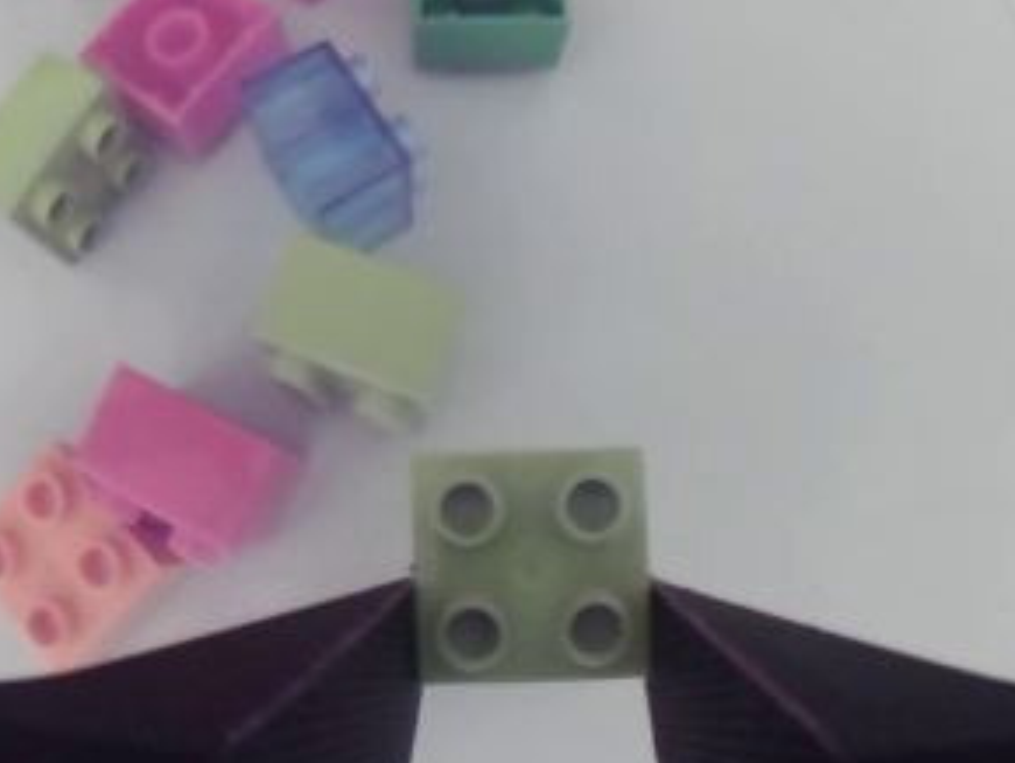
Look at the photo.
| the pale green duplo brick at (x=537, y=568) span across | 3cm |
